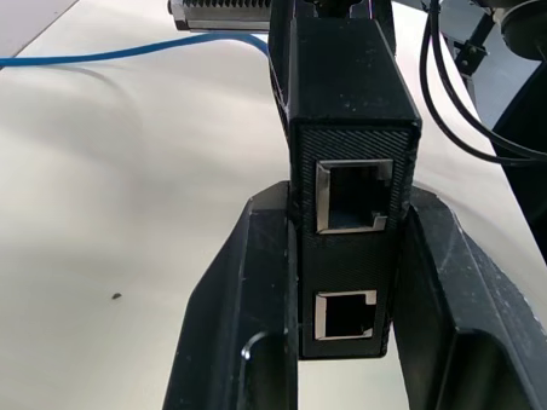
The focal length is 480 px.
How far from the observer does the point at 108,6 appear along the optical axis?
1.329 feet

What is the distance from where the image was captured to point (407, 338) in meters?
0.076

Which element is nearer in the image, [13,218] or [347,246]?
[347,246]

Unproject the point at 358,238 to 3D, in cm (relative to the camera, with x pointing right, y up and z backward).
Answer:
(1.4, -0.6, -7.9)

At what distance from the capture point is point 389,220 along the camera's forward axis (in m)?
0.077

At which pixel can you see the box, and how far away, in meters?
[352, 113], 0.069 meters

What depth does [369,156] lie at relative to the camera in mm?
71

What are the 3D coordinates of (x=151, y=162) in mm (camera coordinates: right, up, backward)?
(-71, 25, -285)

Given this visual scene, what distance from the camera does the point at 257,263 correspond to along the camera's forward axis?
0.226 feet

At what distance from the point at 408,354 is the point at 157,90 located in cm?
30.0

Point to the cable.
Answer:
(68,59)

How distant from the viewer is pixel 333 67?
7.8 cm

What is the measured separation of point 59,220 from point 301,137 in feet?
0.664

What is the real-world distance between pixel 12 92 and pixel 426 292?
12.01 inches

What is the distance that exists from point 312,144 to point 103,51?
0.332 metres

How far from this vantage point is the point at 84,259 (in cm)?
22.8

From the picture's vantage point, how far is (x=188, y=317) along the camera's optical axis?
0.215 ft

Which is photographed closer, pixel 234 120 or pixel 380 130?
pixel 380 130
